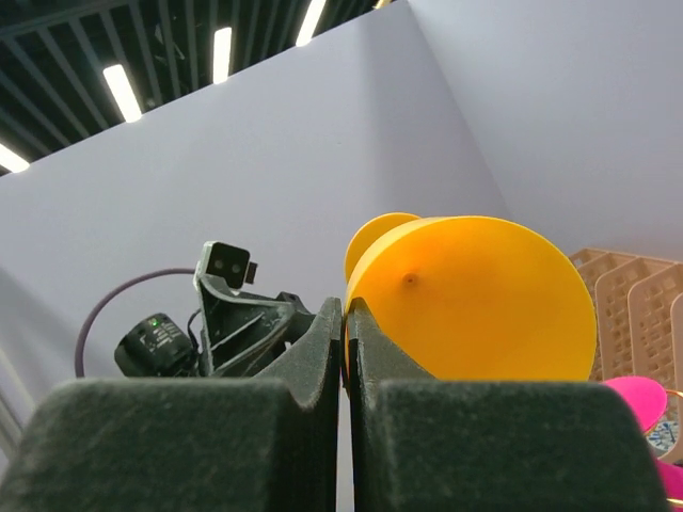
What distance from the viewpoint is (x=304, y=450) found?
2.05 inches

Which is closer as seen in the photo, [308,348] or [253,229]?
[308,348]

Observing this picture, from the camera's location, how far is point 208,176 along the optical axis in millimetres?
833

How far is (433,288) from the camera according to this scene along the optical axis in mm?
177

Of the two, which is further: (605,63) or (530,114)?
(530,114)

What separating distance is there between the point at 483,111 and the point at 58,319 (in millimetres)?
934

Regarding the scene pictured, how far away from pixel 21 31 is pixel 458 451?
2724mm

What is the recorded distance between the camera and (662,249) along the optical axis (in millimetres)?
683

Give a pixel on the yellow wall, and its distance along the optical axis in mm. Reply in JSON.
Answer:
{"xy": [480, 299], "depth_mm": 171}

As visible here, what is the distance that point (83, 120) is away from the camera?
9.064 ft

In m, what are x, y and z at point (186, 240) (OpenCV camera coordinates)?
(-0.319, -0.042, 0.821)

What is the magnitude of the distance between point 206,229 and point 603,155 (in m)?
0.729

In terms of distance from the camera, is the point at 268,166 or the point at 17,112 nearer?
the point at 268,166

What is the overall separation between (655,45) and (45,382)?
1.112 metres

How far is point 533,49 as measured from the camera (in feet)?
2.306

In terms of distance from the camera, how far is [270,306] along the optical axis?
0.295 meters

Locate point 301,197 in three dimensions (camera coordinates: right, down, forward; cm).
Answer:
(-9.8, -13.2, 87.1)

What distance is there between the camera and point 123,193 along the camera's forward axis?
0.800 meters
